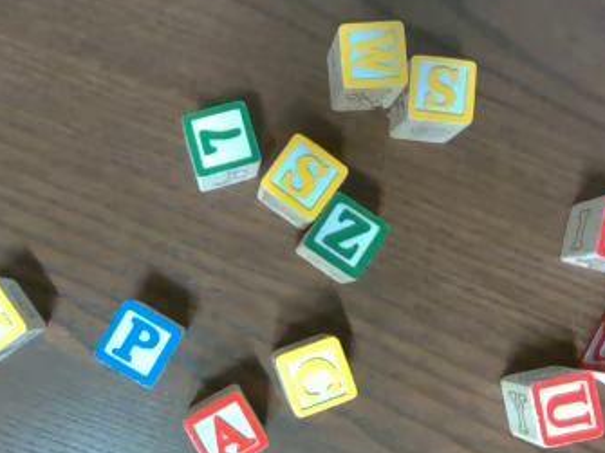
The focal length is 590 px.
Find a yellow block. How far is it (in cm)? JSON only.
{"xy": [311, 367], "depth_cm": 26.4}
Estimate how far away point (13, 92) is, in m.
0.29
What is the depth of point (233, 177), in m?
0.28
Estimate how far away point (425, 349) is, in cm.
29.5
